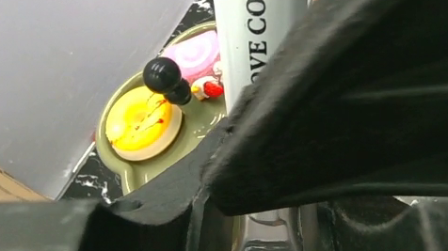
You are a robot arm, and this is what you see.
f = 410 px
In the camera view, which side of the yellow doughnut, left or right, faces away from the gripper? -> left
Quick one, camera's view: which side of the yellow doughnut is farther from the gripper, right or left? -> left
